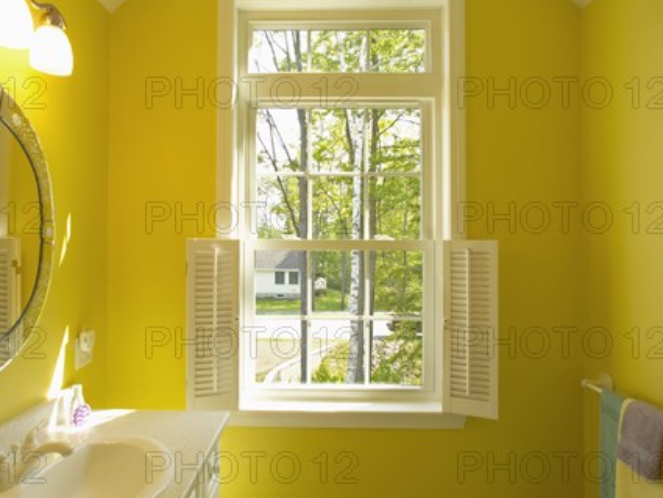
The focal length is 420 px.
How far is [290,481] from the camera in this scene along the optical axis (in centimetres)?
159

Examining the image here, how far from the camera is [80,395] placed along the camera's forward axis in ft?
4.11

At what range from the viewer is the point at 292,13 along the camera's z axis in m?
1.68

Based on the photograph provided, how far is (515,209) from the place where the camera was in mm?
1647

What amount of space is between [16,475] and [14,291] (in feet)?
1.43

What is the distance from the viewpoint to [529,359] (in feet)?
5.40

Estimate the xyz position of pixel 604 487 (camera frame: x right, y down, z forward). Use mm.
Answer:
(902, 796, 1476)

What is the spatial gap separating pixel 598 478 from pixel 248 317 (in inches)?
55.5

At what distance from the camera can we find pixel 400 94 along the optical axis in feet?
5.45

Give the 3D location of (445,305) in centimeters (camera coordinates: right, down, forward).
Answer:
(41, 21, 158)

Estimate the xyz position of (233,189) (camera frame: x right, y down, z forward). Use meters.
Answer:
(-0.38, -0.23, 1.58)

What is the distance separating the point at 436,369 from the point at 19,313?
143cm

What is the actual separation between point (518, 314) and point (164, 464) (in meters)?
1.31

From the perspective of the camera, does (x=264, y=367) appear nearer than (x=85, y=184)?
No

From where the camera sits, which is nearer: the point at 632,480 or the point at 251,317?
the point at 632,480

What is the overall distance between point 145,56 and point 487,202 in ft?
4.66

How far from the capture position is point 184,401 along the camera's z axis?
158 cm

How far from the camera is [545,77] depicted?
65.5 inches

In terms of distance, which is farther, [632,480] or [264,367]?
[264,367]

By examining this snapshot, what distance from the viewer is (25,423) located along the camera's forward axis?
107 centimetres

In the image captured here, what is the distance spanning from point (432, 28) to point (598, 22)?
570 millimetres
